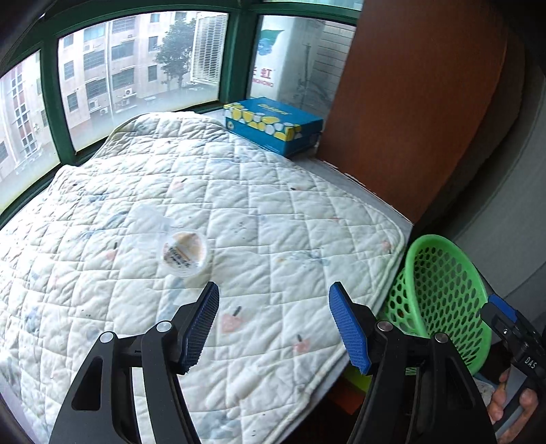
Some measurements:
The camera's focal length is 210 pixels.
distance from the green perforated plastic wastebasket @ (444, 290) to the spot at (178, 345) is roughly 0.52 m
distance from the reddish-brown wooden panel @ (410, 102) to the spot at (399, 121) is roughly 0.05 m
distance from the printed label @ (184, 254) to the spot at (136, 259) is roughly 0.09 m
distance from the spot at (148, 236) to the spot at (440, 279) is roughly 0.57 m
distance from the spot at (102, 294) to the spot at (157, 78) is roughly 0.63 m
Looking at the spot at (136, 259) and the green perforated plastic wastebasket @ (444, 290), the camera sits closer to the spot at (136, 259).
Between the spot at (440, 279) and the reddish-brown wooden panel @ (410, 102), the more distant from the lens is the spot at (440, 279).
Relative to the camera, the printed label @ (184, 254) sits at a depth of 0.25 m.
